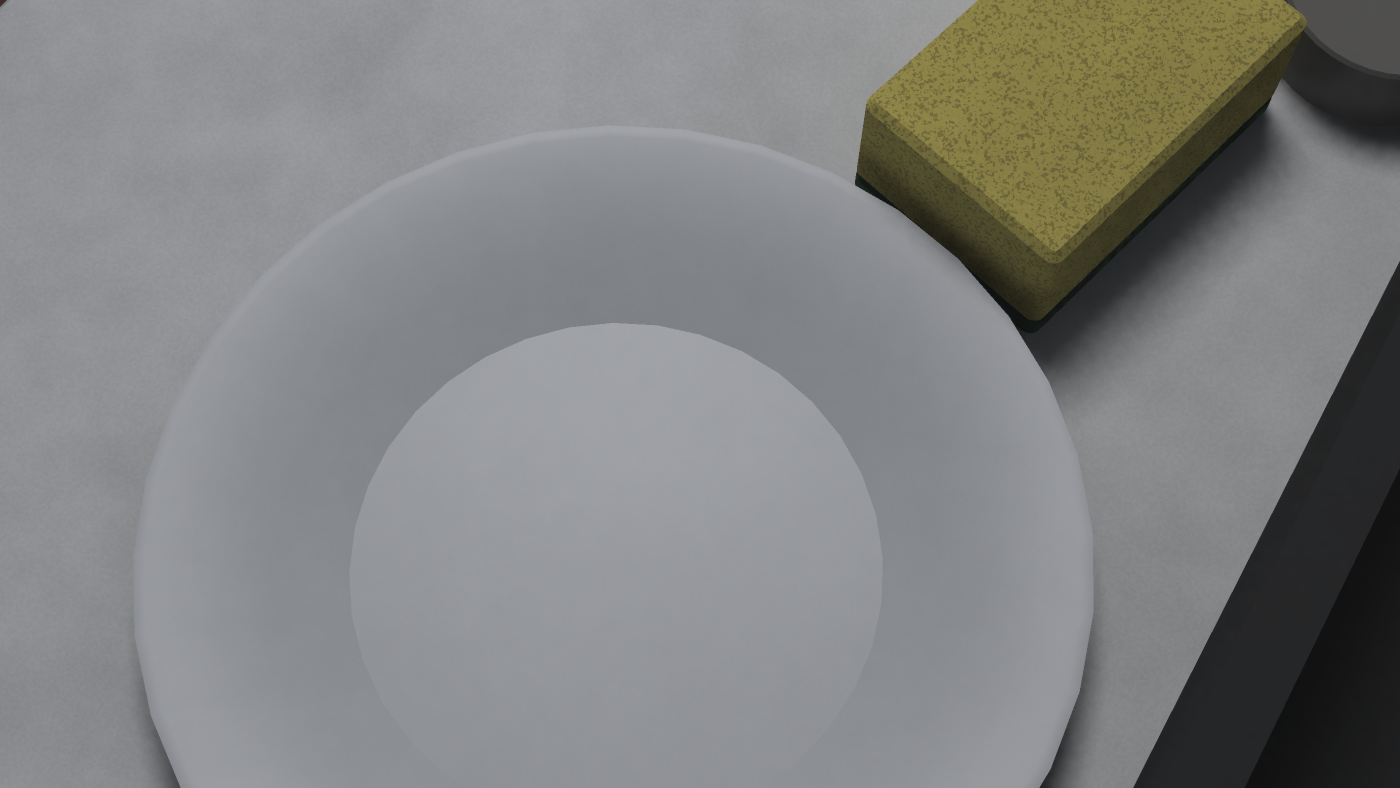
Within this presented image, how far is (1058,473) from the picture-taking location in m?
0.489

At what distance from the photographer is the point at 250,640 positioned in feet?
1.572

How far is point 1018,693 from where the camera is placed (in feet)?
1.547

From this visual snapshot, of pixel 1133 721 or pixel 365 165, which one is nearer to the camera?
pixel 1133 721

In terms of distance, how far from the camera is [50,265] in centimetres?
52.8

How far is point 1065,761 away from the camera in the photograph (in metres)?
0.482

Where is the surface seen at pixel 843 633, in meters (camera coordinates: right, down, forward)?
(0.032, 0.053, 0.489)

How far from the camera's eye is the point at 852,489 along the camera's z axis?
50.2 centimetres

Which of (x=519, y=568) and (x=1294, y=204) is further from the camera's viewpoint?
(x=1294, y=204)

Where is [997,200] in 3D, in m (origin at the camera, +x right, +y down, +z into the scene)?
(0.066, -0.043, 0.491)

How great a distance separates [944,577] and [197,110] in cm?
21.8

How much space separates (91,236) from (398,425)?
0.304 ft

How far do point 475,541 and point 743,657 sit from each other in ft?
0.217

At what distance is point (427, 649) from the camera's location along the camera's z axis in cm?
48.7

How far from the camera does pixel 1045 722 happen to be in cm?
46.7

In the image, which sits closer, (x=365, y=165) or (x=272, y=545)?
(x=272, y=545)

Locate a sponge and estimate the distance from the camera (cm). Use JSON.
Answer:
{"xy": [1066, 129], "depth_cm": 49.8}
